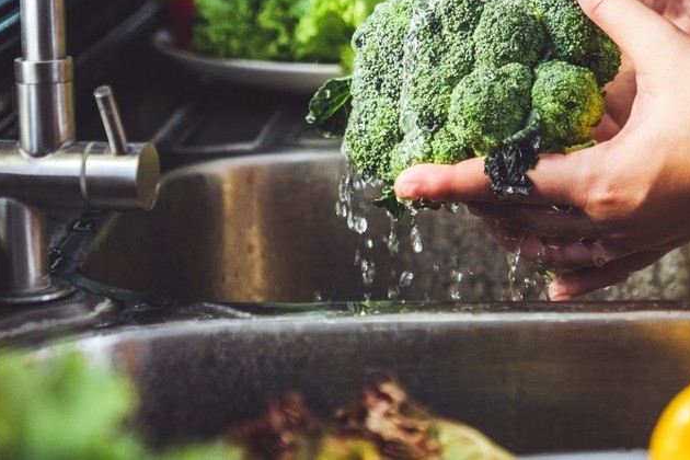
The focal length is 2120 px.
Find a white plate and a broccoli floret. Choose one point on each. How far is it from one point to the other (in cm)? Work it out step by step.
White plate: at (249, 69), depth ≈ 114.2 cm
Broccoli floret: at (472, 78), depth ≈ 86.1 cm
Difference across the image ≈ 12.9 cm
Depth difference = 114.2 - 86.1 = 28.1 cm
Total distance = √(difference across the image² + depth difference²) = √(12.9² + 28.1²) = 30.9 cm
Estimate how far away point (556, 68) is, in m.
0.86
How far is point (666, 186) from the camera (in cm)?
85.1
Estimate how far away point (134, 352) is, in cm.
84.7
